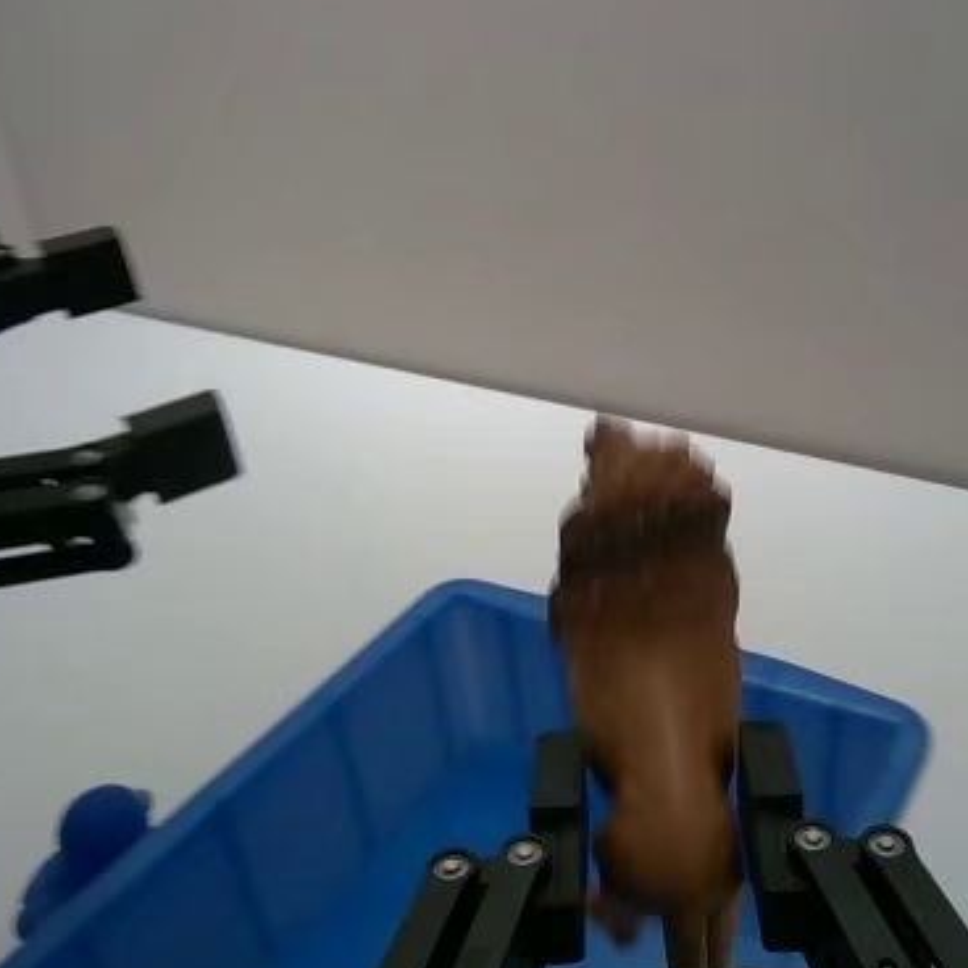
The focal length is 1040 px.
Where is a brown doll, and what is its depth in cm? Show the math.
Pixel: (653, 629)
Edge pixels: (572, 694), (740, 694)
Apparent size = 740 - 572 = 168 px
Actual size ≈ 2.7 cm
Depth = focal length · actual size / apparent size = 1040 · 2.7 / 168 = 16.7 cm
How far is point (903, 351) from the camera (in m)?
0.539
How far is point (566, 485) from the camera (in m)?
0.572
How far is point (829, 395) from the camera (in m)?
0.573
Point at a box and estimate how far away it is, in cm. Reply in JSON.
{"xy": [372, 758], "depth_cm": 34.6}
